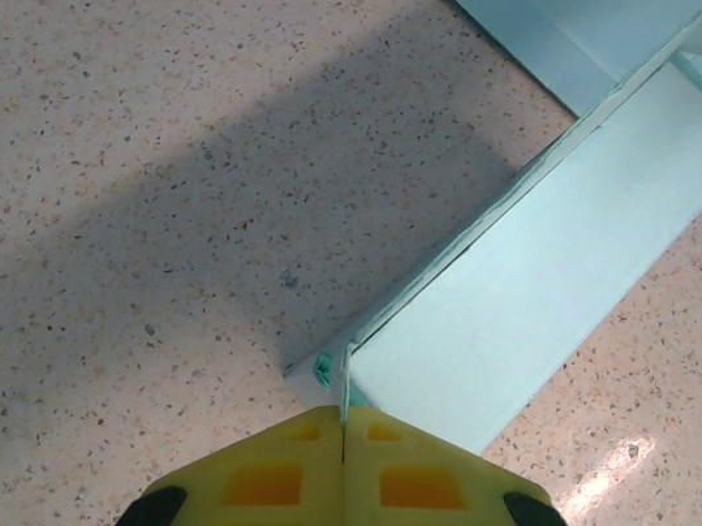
- Now determine: the spot at [99, 445] or the spot at [481, 171], which is farther from the camera?
- The spot at [481, 171].
- Which sits closer to the camera, the spot at [98, 145] or the spot at [456, 322], in this frame?
- The spot at [456, 322].
- Taking the spot at [633, 194] as the reference, how far behind it is the spot at [44, 142] in depth? (Unit: cm) Say it as you would aloud.
- Eight centimetres.
- Distance of the spot at [629, 182] from camera < 8 centimetres? True or false?
- False.
